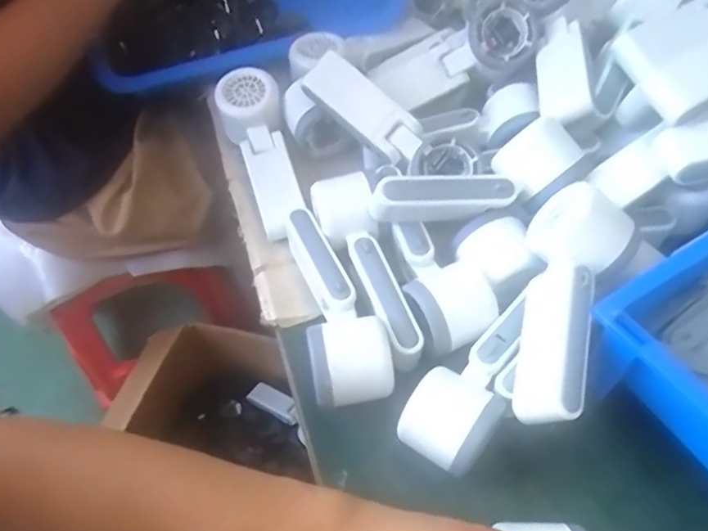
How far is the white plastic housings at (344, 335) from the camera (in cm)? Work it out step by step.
Opposite edges: (306, 209), (342, 406)
Real span ≈ 15.2 cm
Span in pixels = √((342 - 306)² + (406 - 209)²) = 200 px
Focal length ≈ 580 px
Distance = focal length × real span / span in pixels = 580 × 15.2 / 200 = 44.1 cm
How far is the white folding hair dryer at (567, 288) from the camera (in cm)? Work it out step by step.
Opposite edges: (598, 190), (521, 421)
Real span ≈ 15.7 cm
Span in pixels = √((598 - 521)² + (421 - 190)²) = 243 px
Distance = focal length × real span / span in pixels = 580 × 15.7 / 243 = 37.5 cm
